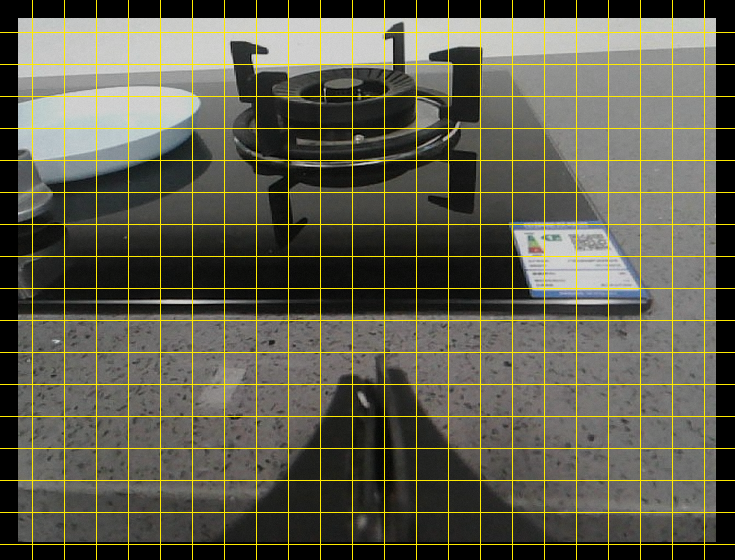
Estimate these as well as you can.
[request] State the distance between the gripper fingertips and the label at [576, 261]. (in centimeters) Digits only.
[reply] 16.1
